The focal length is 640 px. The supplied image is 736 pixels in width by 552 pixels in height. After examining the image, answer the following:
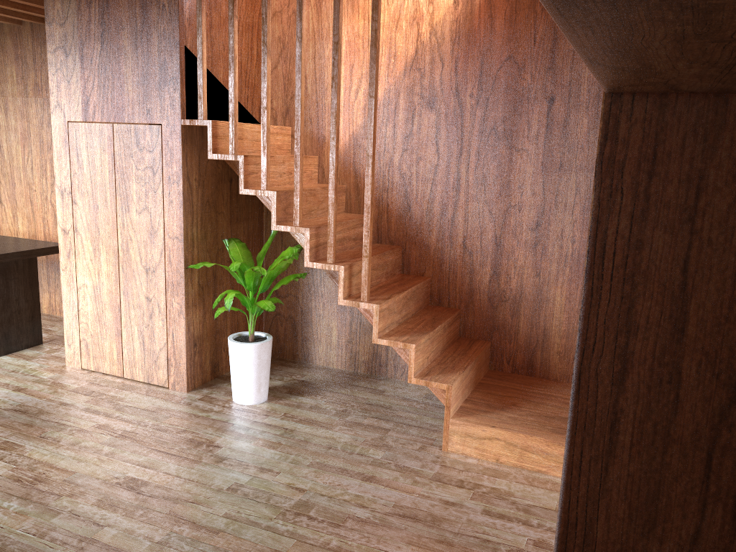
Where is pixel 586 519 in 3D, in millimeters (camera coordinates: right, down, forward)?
(122, 141, 375)

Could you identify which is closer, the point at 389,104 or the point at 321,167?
the point at 389,104

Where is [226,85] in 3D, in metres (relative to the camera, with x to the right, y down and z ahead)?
(-1.02, -1.31, 4.30)

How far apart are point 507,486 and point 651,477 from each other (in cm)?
271

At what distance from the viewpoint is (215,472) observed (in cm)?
291

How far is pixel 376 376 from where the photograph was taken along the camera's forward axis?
4225 mm

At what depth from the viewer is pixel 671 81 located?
0.27 m

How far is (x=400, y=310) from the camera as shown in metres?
3.52

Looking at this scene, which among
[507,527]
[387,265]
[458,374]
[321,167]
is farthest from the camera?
[321,167]

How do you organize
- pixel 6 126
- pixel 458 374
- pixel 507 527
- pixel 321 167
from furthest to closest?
pixel 6 126
pixel 321 167
pixel 458 374
pixel 507 527

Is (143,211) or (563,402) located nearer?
(563,402)

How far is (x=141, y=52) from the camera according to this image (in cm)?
352

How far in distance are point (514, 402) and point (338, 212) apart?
1.59 m

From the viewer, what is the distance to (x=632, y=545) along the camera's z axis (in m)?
0.37

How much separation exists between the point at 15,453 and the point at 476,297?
2.57 metres

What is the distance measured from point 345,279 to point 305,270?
1.07 m

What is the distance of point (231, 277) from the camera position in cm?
409

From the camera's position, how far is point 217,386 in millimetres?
3936

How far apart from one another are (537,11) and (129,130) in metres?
2.37

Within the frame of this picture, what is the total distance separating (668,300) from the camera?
34 centimetres

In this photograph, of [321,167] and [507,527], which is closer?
[507,527]

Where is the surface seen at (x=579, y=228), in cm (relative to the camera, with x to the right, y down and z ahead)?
(113, -29, 357)

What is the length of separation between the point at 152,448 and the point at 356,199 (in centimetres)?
190
